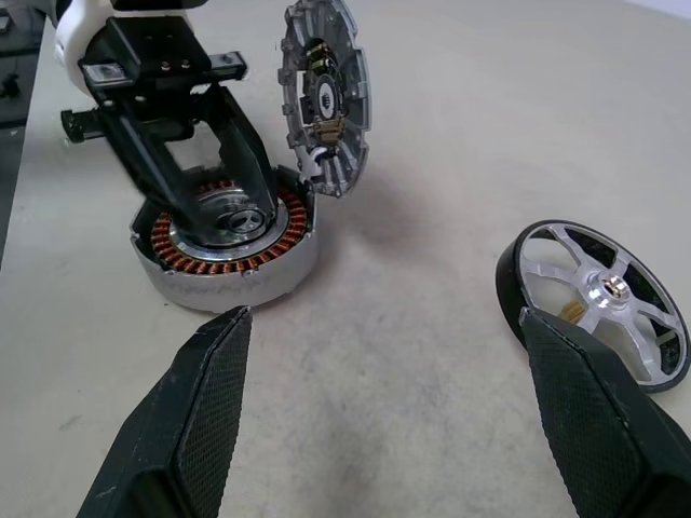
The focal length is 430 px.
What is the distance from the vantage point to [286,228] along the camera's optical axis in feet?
0.600

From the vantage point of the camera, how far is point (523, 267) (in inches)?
6.10

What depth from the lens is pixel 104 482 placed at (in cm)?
5.7

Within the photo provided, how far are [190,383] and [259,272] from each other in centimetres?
9.1

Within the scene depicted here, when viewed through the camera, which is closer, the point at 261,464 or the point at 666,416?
the point at 666,416

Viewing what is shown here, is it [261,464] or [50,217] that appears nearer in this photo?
[261,464]

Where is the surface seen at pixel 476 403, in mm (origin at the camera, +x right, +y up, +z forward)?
(46, -51, 148)

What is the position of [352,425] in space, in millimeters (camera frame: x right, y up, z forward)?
(3, -56, 142)

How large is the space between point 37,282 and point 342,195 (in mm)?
141

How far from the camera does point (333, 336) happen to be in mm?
168

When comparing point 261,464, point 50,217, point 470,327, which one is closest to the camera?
point 261,464

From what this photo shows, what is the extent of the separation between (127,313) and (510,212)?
0.191 meters

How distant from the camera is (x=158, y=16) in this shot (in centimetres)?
18.5

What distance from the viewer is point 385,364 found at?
0.523 feet

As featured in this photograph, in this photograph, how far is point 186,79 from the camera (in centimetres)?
18.6

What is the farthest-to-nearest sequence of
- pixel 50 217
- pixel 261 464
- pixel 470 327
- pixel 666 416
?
pixel 50 217, pixel 470 327, pixel 261 464, pixel 666 416

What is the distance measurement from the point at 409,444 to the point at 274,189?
11.8 centimetres

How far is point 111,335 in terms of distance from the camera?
0.548ft

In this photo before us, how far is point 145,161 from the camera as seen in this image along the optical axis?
172mm

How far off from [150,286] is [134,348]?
0.105 ft

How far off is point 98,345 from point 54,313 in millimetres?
29

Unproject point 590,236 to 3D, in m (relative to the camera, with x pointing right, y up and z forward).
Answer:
(0.102, 0.009, 0.178)

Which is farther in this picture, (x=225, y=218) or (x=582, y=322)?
(x=225, y=218)
